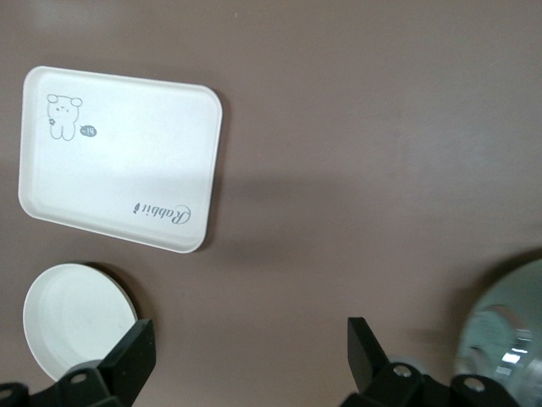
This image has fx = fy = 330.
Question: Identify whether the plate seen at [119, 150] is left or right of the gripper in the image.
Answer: I'd say left.

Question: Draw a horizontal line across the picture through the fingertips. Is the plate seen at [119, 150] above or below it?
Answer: The plate seen at [119, 150] appears above the fingertips in the picture.

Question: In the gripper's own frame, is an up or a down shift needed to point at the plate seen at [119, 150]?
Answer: You'd move up.

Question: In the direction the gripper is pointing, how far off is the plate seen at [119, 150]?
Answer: I'd say 306 mm.

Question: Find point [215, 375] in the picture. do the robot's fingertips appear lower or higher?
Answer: The robot's fingertips are higher in the picture.

